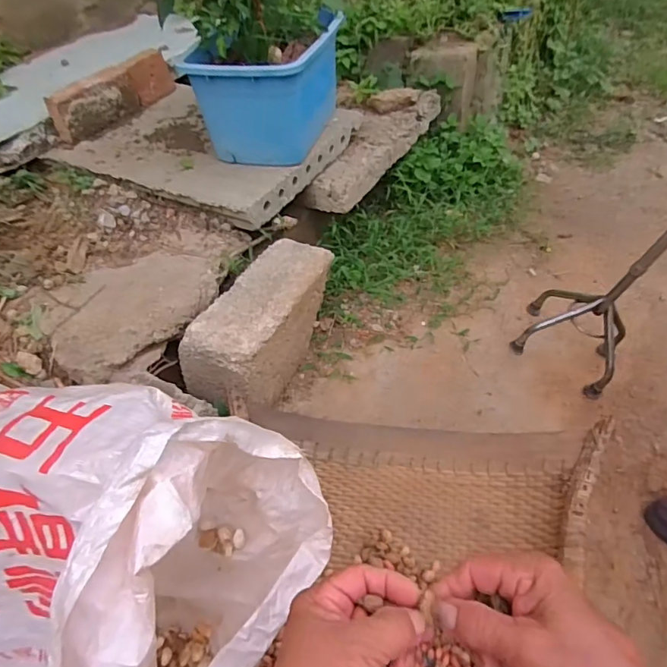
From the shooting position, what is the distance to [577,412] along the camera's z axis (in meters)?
0.93

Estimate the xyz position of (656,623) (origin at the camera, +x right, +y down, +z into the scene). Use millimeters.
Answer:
(465, 417, 687)

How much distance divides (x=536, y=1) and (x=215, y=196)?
60.10 inches

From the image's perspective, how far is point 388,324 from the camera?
1.11 metres

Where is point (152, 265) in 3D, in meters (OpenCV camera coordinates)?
(-0.350, -0.132, 0.940)

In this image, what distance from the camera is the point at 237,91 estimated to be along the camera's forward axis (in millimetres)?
954

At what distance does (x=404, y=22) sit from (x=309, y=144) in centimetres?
73.0

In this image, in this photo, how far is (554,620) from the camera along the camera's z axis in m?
0.25

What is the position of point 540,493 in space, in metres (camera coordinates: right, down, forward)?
(0.274, 0.212, 0.636)

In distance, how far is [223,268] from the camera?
3.190 ft

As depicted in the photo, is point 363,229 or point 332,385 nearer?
point 332,385

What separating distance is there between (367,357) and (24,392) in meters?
0.70

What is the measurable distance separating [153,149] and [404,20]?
2.922ft

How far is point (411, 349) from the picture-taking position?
3.486 feet

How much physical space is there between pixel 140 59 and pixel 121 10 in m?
0.69

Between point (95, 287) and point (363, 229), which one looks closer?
point (95, 287)

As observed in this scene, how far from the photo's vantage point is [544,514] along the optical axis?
624 mm

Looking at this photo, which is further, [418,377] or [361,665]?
[418,377]

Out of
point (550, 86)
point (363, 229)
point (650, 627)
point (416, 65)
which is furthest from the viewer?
point (550, 86)

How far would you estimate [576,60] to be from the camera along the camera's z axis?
1.82 metres

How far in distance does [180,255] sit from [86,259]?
17.8 cm

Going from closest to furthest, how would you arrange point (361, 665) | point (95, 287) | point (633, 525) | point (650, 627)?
point (361, 665), point (650, 627), point (633, 525), point (95, 287)

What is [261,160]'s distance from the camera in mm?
1078
